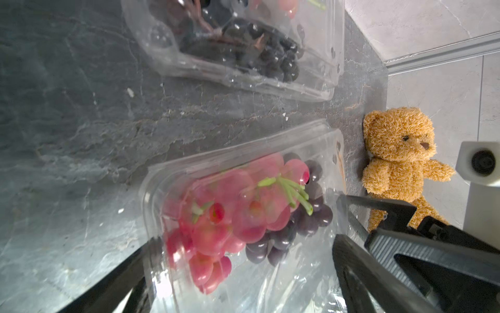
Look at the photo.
Question: How far must the jaws travel forward to reach the level of the teddy bear seen at 398,131? Reply in plain English.
Answer: 27.2 centimeters along the approach axis.

Question: Right or left: which way to slide the gripper toward the teddy bear seen at 398,131? Reply in plain English.
Answer: Right, no doubt.

